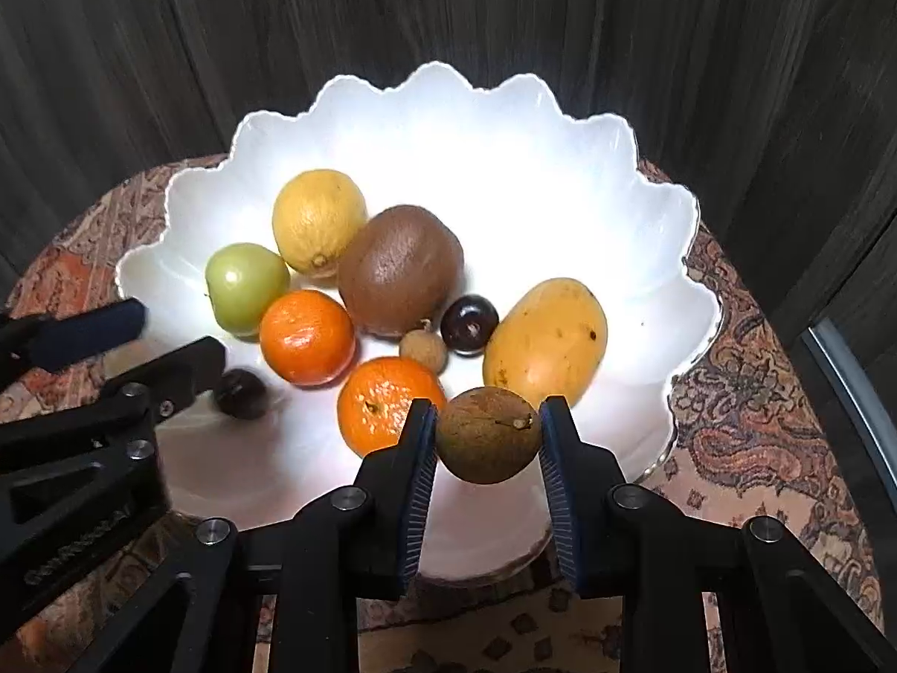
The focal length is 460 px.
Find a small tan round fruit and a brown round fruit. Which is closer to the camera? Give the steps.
Small tan round fruit: pixel (486, 434), depth: about 10.5 cm
Brown round fruit: pixel (404, 263), depth: about 20.0 cm
Comparison: 10.5 < 20.0
Answer: small tan round fruit
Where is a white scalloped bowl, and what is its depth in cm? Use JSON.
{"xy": [540, 192], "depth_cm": 26.1}
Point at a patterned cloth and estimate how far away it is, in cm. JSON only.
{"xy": [515, 659], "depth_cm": 14.3}
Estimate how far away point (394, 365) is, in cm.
17.7
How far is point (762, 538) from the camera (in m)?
0.061
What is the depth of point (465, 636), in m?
0.150
